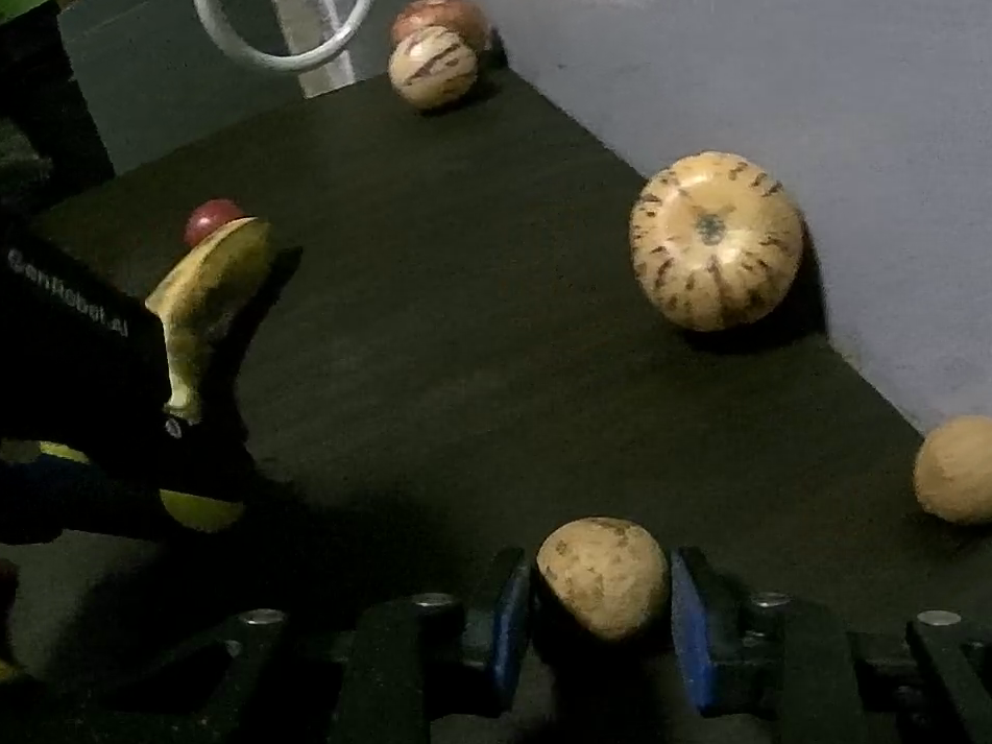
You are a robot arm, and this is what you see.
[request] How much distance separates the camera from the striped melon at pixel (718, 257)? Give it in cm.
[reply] Estimated at 21.7 centimetres.
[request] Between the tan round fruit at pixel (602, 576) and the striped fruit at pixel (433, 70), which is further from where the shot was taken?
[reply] The striped fruit, it's more distant.
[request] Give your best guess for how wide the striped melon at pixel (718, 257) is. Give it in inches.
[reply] Looks like 2.1 inches.
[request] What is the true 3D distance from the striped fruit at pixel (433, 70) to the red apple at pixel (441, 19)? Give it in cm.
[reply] That's roughly 6.0 centimetres.
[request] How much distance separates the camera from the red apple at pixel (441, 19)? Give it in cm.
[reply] About 45.7 centimetres from the camera.
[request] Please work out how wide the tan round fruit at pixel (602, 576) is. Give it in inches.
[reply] 1.0 inches or so.
